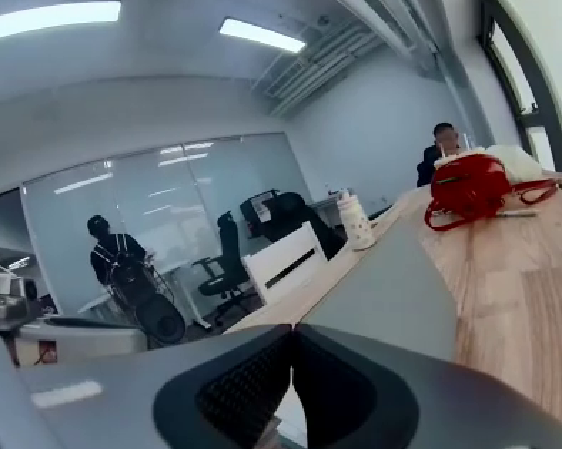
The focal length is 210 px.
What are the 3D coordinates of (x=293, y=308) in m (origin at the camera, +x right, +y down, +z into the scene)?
(0.026, 0.187, 0.460)

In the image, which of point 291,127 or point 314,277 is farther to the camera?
point 291,127

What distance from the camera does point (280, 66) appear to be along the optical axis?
3.17 m

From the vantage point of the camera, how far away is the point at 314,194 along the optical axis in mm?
4437

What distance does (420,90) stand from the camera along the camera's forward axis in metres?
2.42

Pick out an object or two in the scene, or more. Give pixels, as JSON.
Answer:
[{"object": "cover", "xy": [404, 278]}]

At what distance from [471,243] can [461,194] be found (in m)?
0.15

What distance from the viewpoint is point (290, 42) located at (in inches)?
83.11

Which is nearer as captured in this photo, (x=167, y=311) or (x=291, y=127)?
(x=167, y=311)

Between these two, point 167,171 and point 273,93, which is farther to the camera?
point 273,93

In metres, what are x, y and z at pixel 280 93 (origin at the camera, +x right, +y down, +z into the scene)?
(-0.035, -2.402, 3.557)

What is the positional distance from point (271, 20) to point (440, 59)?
217.4 cm

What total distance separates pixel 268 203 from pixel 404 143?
2738mm

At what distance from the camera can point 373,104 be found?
2.99 metres

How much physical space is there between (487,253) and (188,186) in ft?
10.44

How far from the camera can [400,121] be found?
9.188 ft

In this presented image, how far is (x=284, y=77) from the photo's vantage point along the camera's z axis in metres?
3.29

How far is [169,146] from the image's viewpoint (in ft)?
9.15
